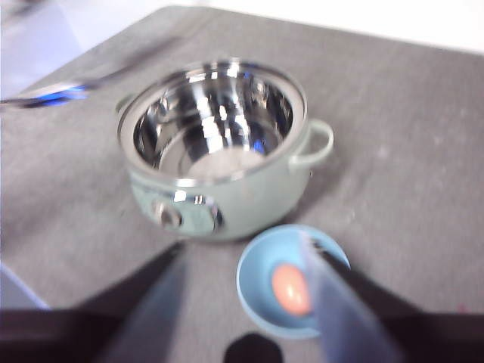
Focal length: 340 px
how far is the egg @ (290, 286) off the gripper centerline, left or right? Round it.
Right: 2 inches.
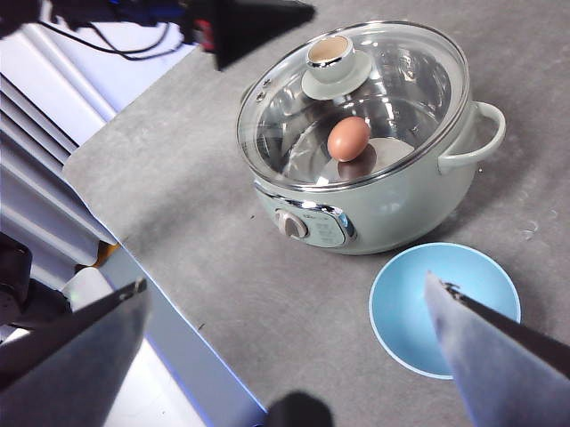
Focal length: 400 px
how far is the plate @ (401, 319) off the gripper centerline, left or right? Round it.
Right: 4 inches.
